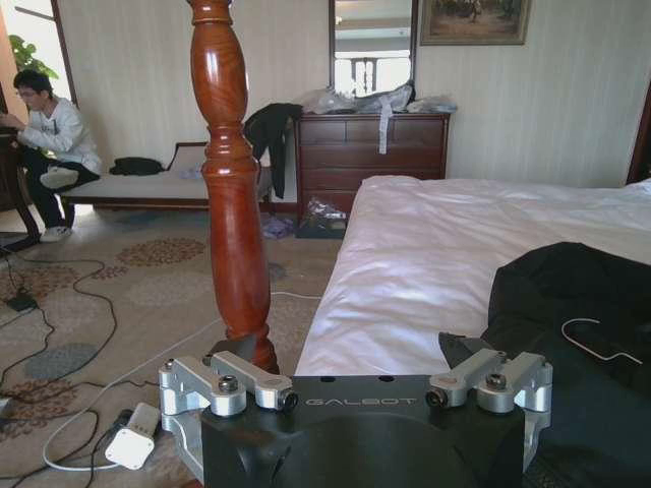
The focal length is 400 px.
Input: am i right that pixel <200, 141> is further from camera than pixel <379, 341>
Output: yep
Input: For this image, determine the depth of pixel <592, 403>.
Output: Close to 1.1 ft.
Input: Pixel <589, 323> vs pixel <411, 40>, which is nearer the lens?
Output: Going with pixel <589, 323>.
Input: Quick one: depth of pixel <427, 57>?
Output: Close to 10.7 ft.
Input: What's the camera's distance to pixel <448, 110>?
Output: 9.6 ft, roughly.
